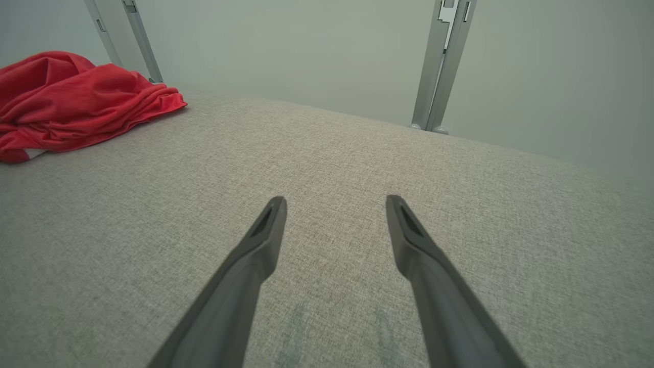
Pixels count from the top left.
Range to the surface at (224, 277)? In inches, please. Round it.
3 in
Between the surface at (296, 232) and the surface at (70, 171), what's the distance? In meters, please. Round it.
0.26 m
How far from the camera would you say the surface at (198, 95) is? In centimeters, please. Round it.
42 cm
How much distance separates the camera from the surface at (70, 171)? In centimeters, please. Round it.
25 cm
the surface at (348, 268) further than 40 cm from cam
no
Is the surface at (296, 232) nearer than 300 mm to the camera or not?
yes
